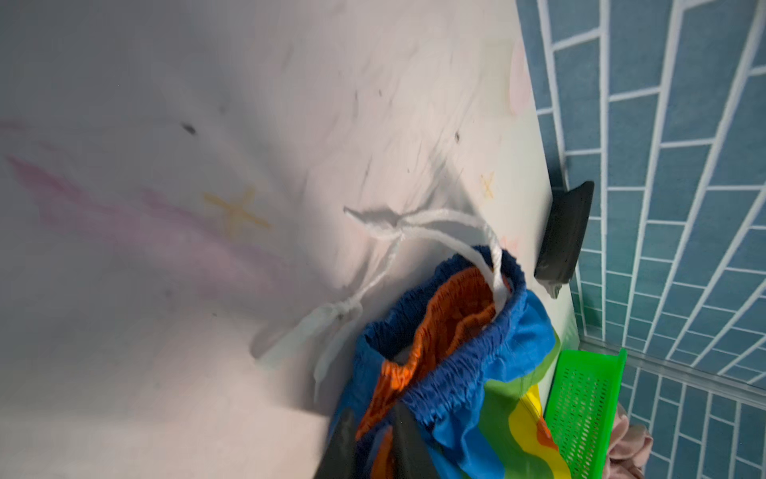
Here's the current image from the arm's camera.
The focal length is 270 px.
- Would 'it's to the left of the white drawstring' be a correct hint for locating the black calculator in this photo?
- no
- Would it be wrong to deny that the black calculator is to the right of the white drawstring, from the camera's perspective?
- yes
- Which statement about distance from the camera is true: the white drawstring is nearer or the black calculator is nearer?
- the white drawstring is nearer
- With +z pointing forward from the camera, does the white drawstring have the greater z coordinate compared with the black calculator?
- no
